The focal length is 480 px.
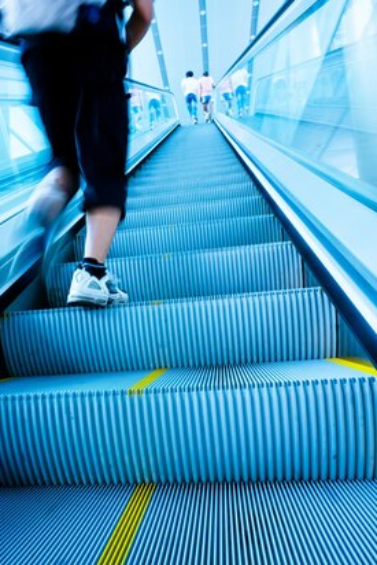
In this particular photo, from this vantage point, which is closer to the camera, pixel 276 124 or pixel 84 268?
pixel 84 268

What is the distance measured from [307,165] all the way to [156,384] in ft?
6.31

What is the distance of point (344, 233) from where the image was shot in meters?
1.76

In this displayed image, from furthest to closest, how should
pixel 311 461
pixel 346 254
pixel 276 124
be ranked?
pixel 276 124 > pixel 346 254 > pixel 311 461

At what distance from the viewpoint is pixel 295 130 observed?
13.6ft

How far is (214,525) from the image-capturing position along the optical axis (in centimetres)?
106

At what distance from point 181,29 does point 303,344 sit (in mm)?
21938

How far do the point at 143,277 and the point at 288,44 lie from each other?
11.0 ft

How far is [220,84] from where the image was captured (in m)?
12.2

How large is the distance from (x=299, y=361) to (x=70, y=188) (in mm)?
1251

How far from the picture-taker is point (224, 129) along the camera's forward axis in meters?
8.04

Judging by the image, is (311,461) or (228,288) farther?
(228,288)

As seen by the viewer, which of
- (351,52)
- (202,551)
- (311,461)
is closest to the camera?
(202,551)

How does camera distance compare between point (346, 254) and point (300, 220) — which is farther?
point (300, 220)

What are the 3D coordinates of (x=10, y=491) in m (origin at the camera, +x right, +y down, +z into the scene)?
(-0.49, 0.57, 1.28)

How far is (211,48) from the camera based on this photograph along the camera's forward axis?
76.4ft

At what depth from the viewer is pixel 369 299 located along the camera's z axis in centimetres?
142

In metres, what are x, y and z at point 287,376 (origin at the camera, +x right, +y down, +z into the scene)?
(0.29, 0.27, 1.42)

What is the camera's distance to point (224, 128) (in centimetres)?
817

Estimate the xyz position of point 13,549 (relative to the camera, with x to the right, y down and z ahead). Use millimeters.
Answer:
(-364, 554, 977)

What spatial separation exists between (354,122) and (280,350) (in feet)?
5.20

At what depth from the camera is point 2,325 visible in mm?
1886

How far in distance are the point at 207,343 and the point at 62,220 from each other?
1460mm
